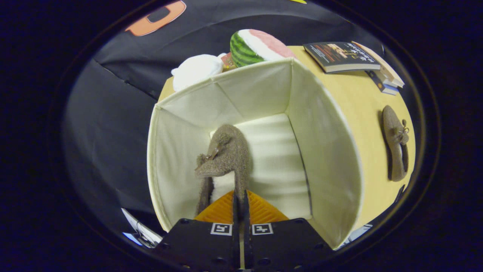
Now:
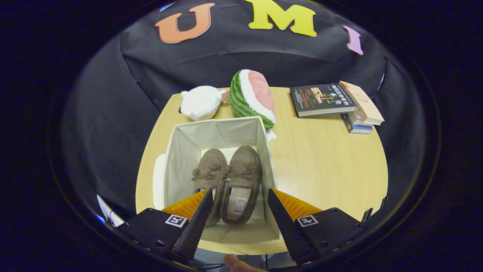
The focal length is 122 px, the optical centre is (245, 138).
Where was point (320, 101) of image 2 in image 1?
[345, 56]
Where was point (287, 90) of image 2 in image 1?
[301, 47]
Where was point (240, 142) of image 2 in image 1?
[264, 108]
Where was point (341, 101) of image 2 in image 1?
[365, 58]
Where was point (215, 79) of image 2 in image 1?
[211, 51]
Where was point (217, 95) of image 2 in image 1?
[216, 60]
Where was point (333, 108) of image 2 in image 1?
[360, 63]
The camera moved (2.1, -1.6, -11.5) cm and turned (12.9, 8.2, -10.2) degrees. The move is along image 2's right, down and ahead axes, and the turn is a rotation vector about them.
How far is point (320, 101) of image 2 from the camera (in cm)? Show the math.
In image 1: (345, 56)
Lens distortion: too large to triangulate
Depth by eye ≈ 39.3 cm
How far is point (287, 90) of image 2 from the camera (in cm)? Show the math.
In image 1: (301, 47)
Lens distortion: too large to triangulate
Depth by eye ≈ 54.0 cm
